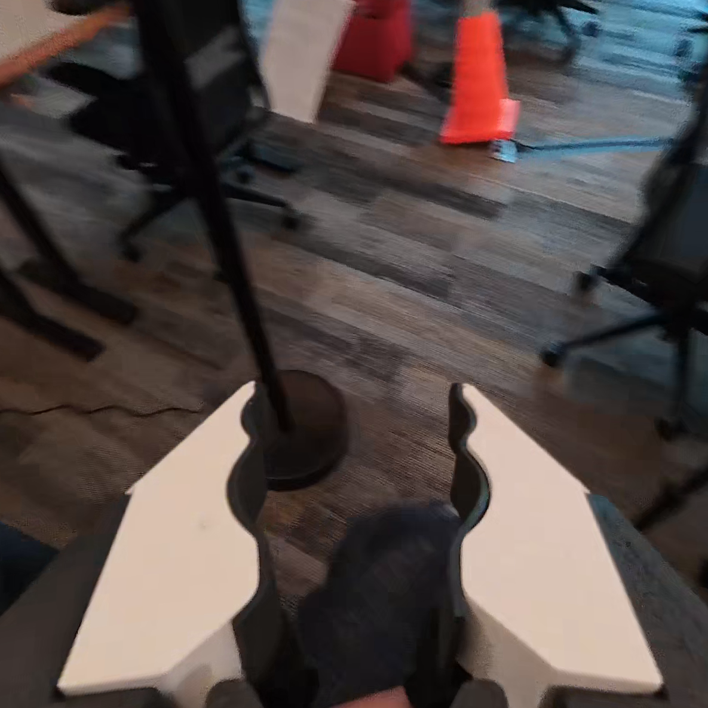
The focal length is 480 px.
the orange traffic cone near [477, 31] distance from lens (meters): 2.17
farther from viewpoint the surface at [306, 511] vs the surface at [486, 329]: surface at [486, 329]
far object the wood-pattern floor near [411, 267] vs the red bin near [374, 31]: red bin
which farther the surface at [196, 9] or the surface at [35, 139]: surface at [35, 139]
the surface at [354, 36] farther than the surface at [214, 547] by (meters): 2.66
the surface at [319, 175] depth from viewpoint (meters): 2.29
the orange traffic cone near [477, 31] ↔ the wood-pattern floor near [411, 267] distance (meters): 1.02
